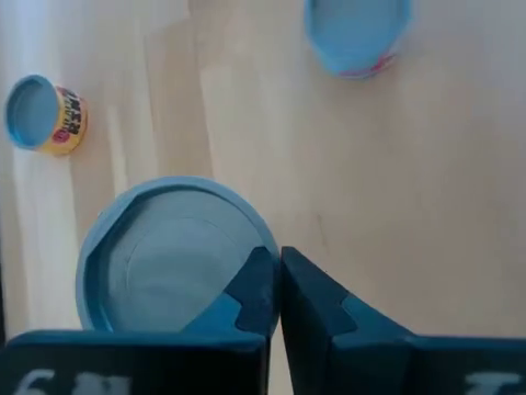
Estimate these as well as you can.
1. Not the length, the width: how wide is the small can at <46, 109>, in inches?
I'd estimate 2.9 in.
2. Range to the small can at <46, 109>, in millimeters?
About 303 mm from the camera.
